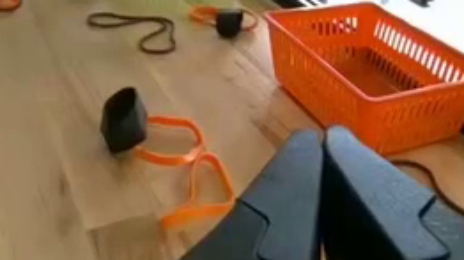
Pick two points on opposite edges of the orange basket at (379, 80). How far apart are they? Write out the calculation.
Physical span: about 16.4 cm
Opposite edges: (266, 18), (459, 126)
Span in the image = sqrt((459 - 266)^2 + (126 - 18)^2) = 221 px
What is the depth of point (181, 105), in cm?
43.5
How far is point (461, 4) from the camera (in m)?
3.304
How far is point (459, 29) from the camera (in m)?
2.948
